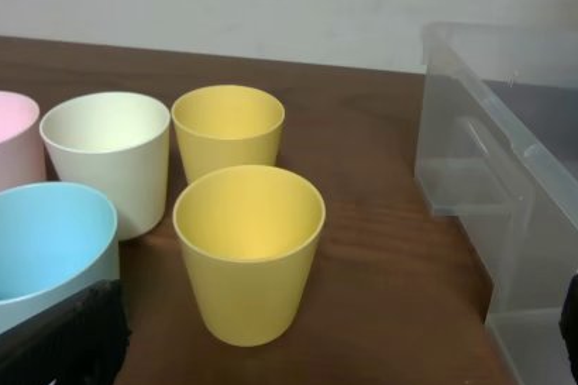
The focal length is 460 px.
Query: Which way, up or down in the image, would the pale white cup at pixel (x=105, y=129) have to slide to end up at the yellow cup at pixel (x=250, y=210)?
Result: down
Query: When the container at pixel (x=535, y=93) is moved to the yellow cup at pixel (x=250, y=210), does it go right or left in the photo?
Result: left
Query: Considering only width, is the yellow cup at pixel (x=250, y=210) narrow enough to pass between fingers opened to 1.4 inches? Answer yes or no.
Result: No.
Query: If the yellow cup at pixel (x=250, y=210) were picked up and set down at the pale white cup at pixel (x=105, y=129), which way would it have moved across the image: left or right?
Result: left
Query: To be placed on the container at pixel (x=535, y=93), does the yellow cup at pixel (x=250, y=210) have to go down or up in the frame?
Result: up
